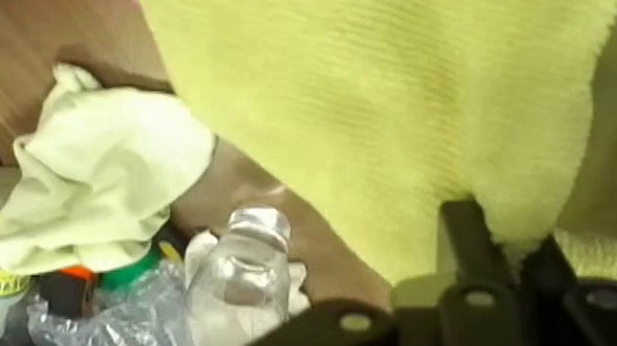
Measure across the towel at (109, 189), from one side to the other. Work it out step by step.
True size ≈ 14.4 cm
Opposite edges: (19, 162), (168, 207)
Size in pixels = √((168 - 19)² + (207 - 162)²) = 156 px
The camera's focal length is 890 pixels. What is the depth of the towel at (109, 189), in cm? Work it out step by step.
Depth = focal length × true size / size in pixels = 890 × 14.4 / 156 = 82.2 cm
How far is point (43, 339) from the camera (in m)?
0.899
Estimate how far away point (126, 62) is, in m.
0.756
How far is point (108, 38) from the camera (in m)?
0.743
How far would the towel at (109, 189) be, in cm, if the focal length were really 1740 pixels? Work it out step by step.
Depth = focal length × true size / size in pixels = 1740 × 14.4 / 156 = 160.6 cm
